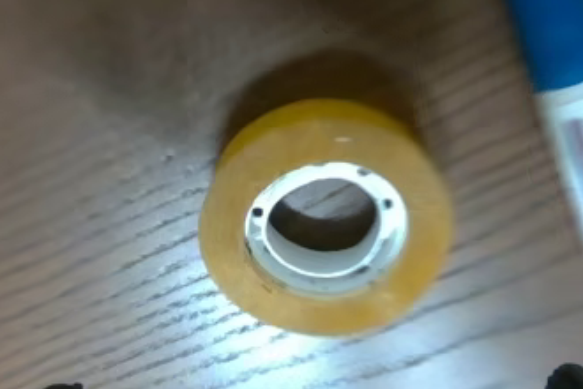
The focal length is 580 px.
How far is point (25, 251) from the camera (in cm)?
15.2
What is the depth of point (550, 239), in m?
0.149
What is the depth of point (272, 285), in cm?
13.4
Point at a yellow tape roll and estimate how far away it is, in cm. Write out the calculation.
Pixel: (318, 292)
Endpoints: (214, 180), (443, 257)
Size in pixels = √((443 - 214)² + (257 - 180)²) = 242 px
Real size ≈ 5.5 cm
Distance from the camera = focal length × real size / size in pixels = 580 × 5.5 / 242 = 13.2 cm
